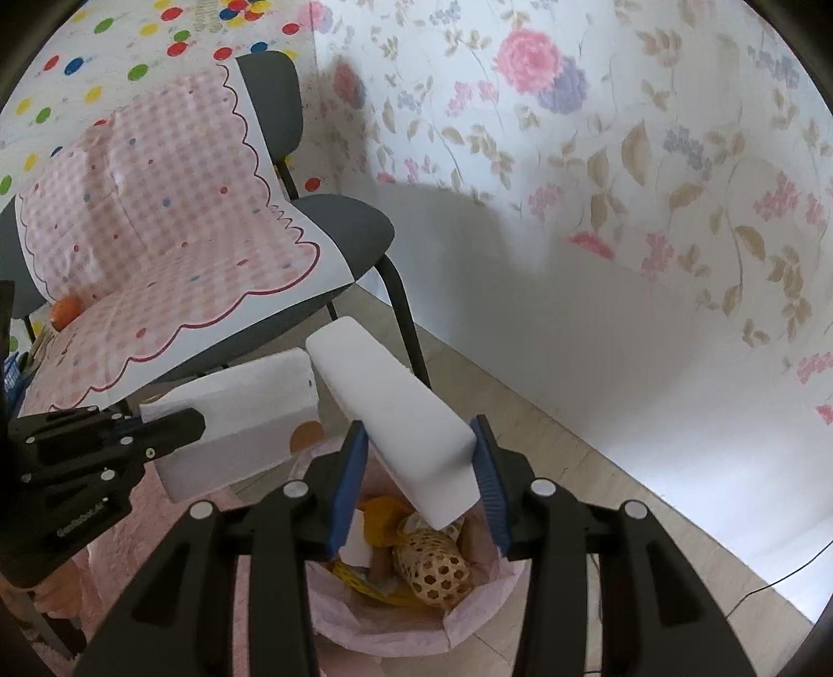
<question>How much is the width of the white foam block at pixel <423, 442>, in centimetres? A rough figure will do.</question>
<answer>It measures about 3 centimetres.</answer>
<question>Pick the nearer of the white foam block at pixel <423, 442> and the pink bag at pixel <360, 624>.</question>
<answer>The white foam block sits closer.</answer>
